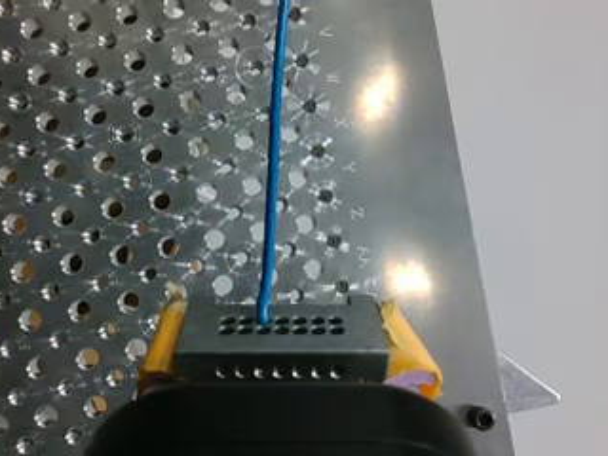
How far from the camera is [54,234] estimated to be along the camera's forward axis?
0.764 ft

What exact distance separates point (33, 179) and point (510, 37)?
22.1 centimetres

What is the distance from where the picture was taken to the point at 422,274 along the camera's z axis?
9.97 inches

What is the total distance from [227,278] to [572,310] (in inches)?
6.45

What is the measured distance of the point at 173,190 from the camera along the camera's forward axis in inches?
9.48

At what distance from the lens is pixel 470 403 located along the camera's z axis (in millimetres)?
252

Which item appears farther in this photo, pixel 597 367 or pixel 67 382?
pixel 597 367

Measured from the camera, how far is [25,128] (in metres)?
0.234

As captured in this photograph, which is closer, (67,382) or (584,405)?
(67,382)

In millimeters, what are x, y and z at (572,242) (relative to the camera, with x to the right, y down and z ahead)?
(126, 7, 277)

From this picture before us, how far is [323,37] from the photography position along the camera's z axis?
254mm

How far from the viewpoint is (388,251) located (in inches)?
9.92

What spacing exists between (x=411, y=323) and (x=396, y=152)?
7.5cm

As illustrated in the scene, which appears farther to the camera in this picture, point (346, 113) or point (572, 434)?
point (572, 434)

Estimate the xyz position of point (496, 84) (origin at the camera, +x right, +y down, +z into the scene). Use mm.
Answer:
(88, -66, 271)

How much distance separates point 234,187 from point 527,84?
5.67 inches

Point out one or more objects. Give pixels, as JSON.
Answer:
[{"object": "black connector", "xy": [284, 346]}]

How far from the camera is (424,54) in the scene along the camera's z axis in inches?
10.23
